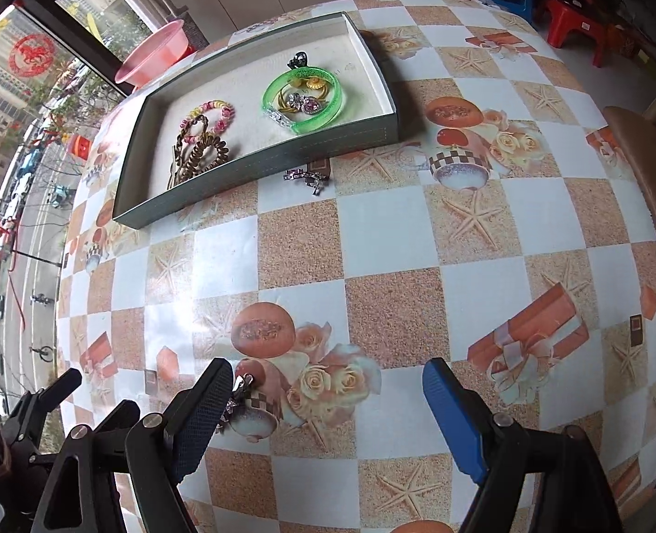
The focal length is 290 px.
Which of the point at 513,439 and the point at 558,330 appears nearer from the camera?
the point at 513,439

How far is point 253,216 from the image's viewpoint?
22.9 centimetres

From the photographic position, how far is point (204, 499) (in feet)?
0.572

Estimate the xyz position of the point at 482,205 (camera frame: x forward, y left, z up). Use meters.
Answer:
(0.186, -0.114, 0.047)

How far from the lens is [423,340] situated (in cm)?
17.4

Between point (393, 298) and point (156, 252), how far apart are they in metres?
0.230

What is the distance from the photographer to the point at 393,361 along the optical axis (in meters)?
0.175

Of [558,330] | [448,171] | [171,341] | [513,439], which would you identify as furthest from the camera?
[171,341]

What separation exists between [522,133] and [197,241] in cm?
31.0

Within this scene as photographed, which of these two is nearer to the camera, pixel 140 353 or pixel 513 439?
pixel 513 439

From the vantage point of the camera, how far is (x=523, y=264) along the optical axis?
16.8cm

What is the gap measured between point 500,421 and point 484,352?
4.19 inches

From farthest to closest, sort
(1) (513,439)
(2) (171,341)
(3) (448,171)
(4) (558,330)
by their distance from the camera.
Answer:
(2) (171,341) > (3) (448,171) > (4) (558,330) > (1) (513,439)

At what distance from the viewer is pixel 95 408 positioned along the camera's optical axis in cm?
23.0

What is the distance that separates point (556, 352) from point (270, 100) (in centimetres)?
31.9

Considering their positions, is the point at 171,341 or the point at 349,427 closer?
the point at 349,427

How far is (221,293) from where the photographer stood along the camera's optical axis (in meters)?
0.219

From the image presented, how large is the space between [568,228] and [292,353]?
0.236 m

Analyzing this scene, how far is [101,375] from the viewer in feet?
0.781

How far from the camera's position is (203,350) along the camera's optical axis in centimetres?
21.1

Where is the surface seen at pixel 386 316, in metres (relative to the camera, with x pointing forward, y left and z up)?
(0.184, -0.039, -0.033)

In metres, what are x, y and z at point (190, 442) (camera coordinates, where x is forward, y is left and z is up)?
(0.069, 0.043, -0.054)

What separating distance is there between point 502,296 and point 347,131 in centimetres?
16.1
